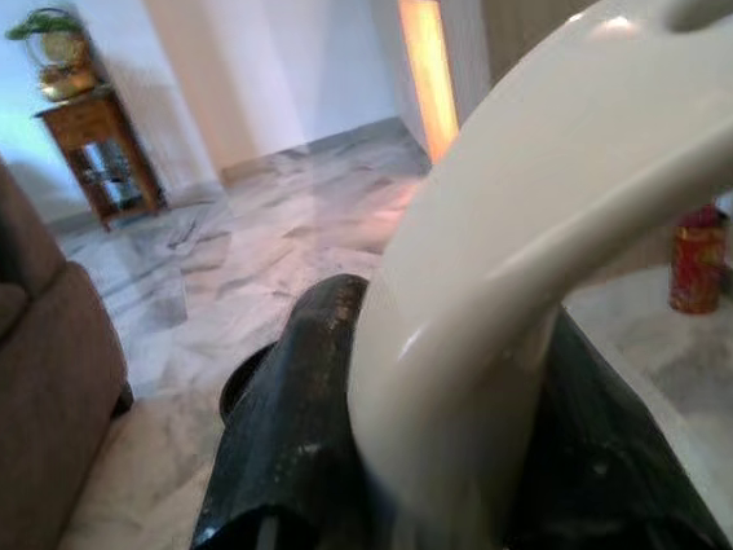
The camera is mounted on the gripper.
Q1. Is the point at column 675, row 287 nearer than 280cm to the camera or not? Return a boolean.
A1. True

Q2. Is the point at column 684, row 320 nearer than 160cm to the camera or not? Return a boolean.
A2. True

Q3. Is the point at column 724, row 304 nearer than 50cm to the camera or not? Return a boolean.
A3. False

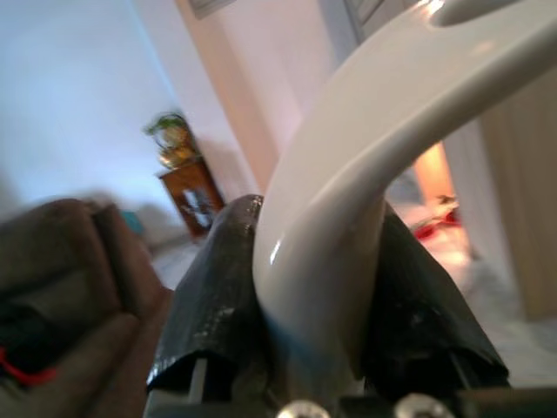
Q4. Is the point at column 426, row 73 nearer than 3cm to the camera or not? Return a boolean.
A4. False

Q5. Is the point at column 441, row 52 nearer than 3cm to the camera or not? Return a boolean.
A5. False

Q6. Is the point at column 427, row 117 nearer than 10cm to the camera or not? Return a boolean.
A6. True

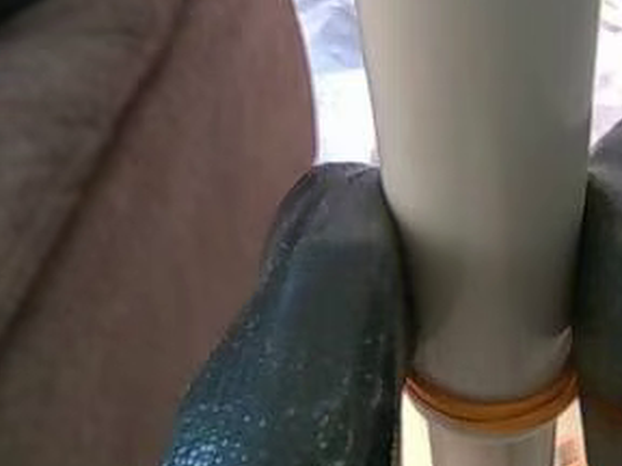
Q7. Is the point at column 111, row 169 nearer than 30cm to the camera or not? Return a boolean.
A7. False

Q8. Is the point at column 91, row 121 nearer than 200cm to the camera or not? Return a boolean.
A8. True

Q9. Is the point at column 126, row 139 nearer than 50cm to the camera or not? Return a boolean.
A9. False

